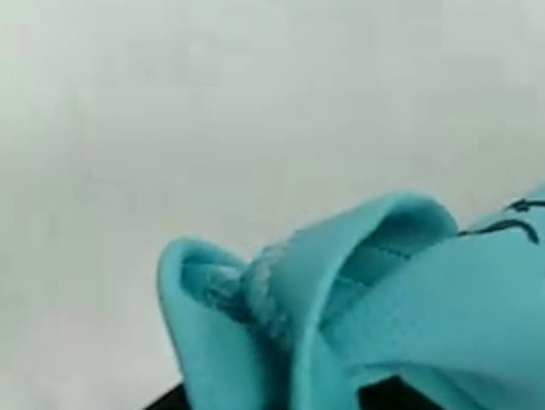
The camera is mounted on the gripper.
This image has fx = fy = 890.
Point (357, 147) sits 211 mm from the camera.
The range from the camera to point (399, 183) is 208 mm.
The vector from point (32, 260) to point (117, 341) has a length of 29 mm.
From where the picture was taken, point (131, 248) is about 217 mm away.
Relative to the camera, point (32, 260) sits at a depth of 221 mm.
